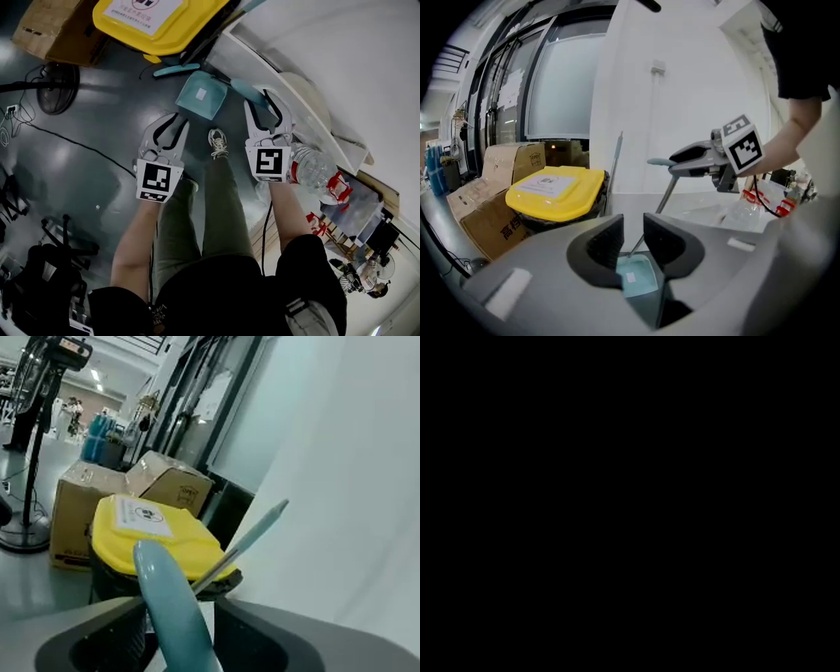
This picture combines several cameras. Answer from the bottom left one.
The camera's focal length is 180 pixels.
Depth reading at the teal handle grip at <174, 617>, in cm? Just the number.
9.9
i need the depth for the surface at <113, 496>
Report lengths in cm. Just the number.
54.1
How much distance separates the camera from the surface at <161, 420>, in cm? Just the number.
298.8
Depth comparison between the surface at <289, 491> and the surface at <10, 543>: which is farther?
surface at <10, 543>
How far is the surface at <164, 417> from where the picture was taken, in cm? Just the number.
279.4
The surface at <173, 531> is how far from the camera, in cm? Just the number.
49.4
Distance of the surface at <287, 560> from the lens, in cm? Just the number.
43.1
